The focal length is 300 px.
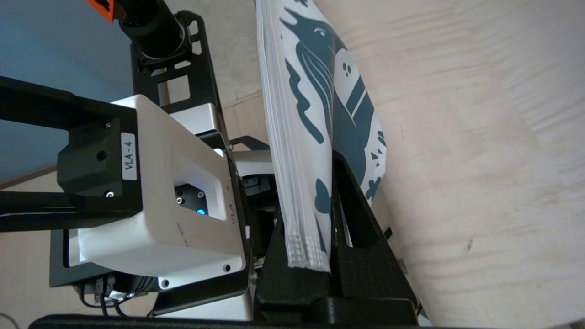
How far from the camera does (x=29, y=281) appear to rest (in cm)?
127.8

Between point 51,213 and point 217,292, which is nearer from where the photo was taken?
point 51,213

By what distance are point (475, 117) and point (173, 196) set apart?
0.29m

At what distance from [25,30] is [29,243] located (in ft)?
3.60

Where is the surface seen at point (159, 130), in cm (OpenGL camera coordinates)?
(-12.9, 3.4, -28.1)

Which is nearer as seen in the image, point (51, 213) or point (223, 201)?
point (51, 213)

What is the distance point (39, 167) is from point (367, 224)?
173.8 centimetres

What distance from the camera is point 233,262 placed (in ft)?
1.40

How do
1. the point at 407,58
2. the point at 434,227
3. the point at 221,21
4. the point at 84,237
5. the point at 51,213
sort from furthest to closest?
the point at 221,21
the point at 407,58
the point at 434,227
the point at 84,237
the point at 51,213

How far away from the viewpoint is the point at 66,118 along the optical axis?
0.721 feet

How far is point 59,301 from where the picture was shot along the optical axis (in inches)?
48.04

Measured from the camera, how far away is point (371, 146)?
15.6 cm

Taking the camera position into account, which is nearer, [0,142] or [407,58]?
[407,58]

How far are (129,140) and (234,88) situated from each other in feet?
3.62

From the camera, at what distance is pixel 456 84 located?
0.918ft

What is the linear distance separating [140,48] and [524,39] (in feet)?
1.83

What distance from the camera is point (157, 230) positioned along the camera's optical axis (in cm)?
23.5

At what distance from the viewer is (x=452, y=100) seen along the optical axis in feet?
0.91

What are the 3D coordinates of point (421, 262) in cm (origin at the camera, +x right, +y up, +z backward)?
(11.0, -8.4, -25.2)

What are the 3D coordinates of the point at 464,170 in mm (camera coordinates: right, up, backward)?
(149, -5, -257)

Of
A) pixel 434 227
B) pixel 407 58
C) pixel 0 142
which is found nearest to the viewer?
pixel 434 227

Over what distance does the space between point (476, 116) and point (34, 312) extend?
172.7cm

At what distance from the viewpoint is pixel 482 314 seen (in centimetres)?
22.4
